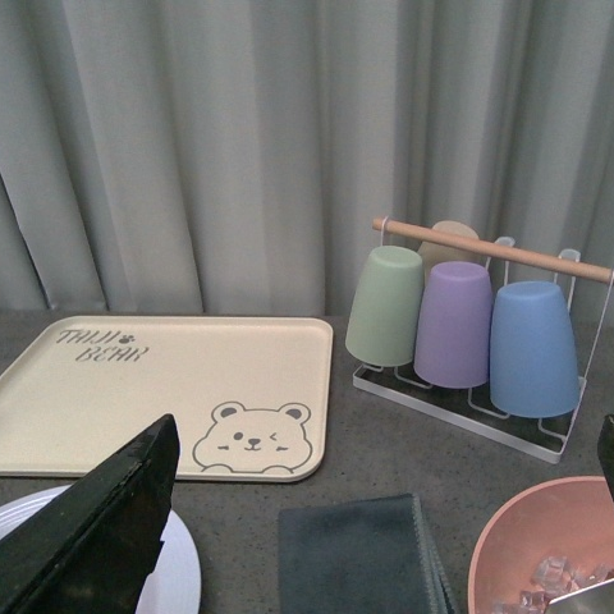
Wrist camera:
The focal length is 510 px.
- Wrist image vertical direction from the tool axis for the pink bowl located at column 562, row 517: Down
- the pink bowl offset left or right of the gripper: 14.3 centimetres to the right
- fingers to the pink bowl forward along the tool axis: 15.0 centimetres
